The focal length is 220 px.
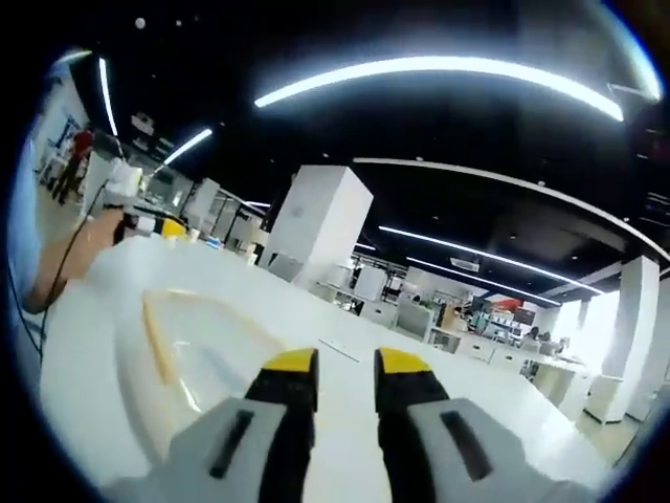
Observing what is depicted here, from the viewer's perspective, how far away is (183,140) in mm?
3755

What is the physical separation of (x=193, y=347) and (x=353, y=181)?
3.578 meters

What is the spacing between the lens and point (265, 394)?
0.065 metres

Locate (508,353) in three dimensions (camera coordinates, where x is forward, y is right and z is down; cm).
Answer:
(167.1, 167.1, 103.1)

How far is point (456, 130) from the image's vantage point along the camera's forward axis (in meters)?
1.993

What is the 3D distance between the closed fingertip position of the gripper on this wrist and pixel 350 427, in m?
0.177

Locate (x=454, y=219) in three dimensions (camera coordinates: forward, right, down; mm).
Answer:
(3730, 1993, -653)

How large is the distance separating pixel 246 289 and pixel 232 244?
5.040 metres

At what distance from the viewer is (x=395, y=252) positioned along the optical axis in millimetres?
5352

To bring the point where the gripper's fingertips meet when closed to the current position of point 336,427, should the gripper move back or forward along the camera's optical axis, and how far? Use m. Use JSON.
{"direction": "forward", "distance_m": 0.076}

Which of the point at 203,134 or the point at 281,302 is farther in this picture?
the point at 203,134

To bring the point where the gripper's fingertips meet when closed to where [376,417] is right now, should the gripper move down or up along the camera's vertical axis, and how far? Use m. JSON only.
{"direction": "down", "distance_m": 0.174}

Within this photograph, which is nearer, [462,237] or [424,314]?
[424,314]

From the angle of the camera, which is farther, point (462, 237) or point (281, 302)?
point (462, 237)

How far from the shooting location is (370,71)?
4.764 feet

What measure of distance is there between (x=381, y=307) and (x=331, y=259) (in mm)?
1278

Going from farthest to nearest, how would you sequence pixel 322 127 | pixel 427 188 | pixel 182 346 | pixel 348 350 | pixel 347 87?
pixel 427 188 → pixel 322 127 → pixel 347 87 → pixel 348 350 → pixel 182 346

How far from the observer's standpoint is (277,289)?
3.299 feet

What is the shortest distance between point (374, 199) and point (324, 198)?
140.6 cm

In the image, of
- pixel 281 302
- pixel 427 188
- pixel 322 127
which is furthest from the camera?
pixel 427 188

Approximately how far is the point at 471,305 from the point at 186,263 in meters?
5.790

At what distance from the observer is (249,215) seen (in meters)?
5.220

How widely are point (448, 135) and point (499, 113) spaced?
2.441ft

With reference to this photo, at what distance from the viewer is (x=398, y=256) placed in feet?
17.382

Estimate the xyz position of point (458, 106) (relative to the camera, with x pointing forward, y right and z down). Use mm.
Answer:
(1679, 1135, -1525)

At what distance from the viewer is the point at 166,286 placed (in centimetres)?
37.8

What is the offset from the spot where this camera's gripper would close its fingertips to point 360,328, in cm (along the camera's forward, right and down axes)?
(73.1, 4.1, 24.4)
